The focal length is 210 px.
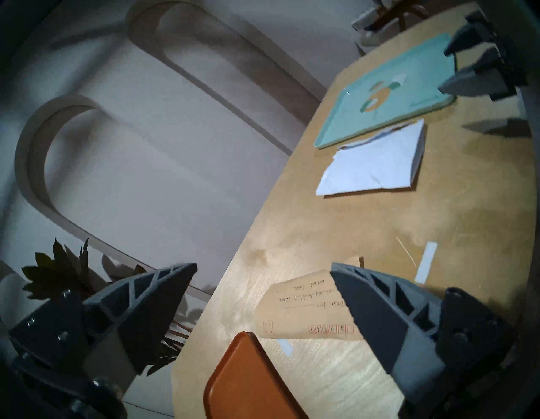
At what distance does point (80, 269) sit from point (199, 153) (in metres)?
1.080

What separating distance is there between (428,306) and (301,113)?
84.67 inches

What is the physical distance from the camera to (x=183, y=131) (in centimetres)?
136.7

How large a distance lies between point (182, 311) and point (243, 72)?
2003 mm

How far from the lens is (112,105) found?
3.852 feet

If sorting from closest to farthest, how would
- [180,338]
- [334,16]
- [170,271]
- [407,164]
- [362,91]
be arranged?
[170,271], [407,164], [362,91], [180,338], [334,16]

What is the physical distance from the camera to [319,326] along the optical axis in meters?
0.232

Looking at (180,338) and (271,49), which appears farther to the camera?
(271,49)

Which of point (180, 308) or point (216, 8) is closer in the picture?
point (180, 308)

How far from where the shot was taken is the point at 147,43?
4.593 feet

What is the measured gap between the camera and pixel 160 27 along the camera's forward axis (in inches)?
56.21

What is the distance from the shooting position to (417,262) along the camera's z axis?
19.6cm

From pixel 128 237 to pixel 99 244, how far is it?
19.7 cm

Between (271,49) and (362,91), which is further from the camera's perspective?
(271,49)

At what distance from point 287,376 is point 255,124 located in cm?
181.0

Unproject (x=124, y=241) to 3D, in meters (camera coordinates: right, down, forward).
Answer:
(-1.021, 0.241, 1.374)

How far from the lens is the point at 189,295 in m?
1.385

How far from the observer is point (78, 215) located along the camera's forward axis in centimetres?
124.4

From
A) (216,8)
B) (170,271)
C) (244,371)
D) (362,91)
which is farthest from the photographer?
(216,8)

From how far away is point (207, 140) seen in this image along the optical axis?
4.698ft

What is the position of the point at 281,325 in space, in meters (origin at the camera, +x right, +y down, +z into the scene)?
(0.021, 0.164, 0.276)

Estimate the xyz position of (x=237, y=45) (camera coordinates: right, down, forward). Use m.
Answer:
(-0.265, -1.484, 1.697)

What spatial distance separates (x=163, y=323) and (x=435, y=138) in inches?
14.10
